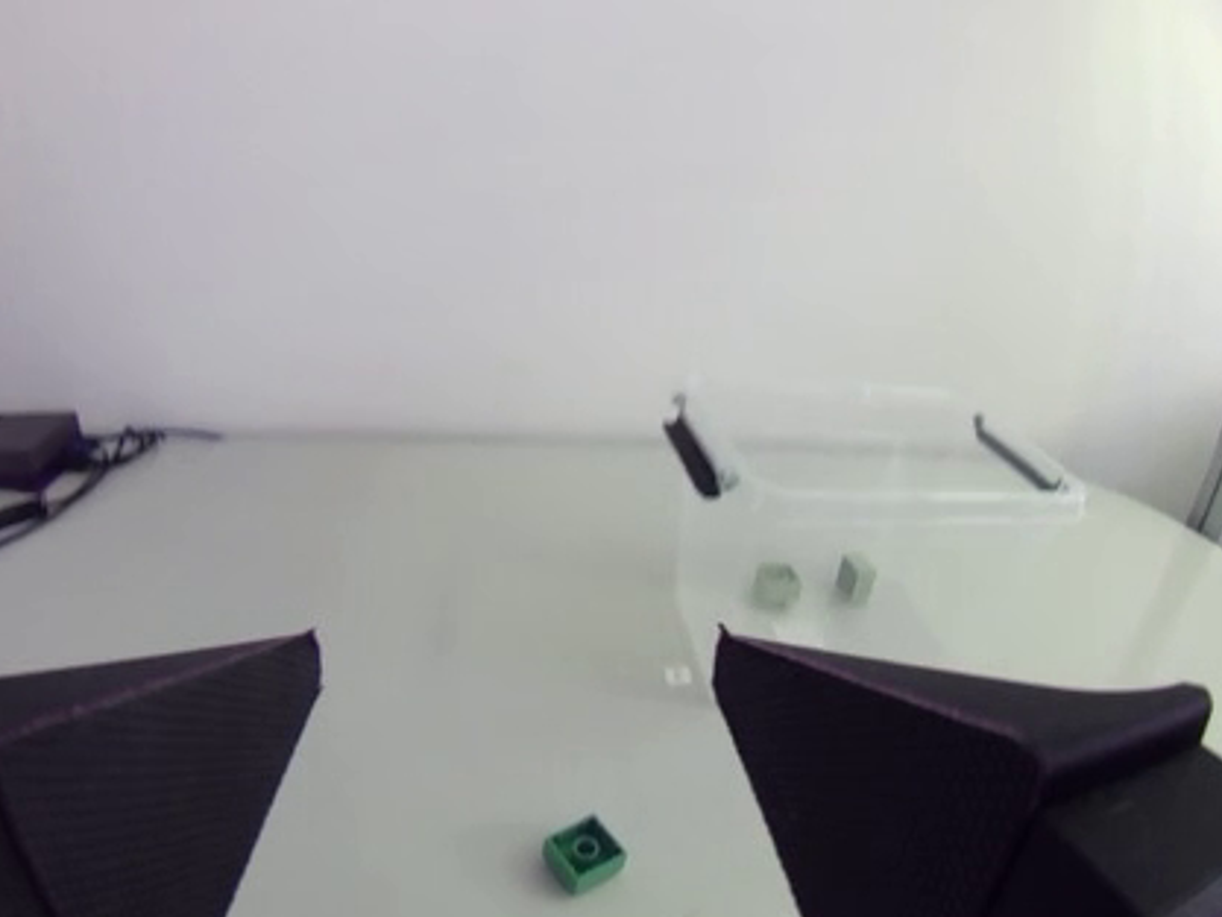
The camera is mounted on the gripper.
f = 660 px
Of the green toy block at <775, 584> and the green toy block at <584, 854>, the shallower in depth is the green toy block at <584, 854>.
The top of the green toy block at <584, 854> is 2.4cm above the tabletop.
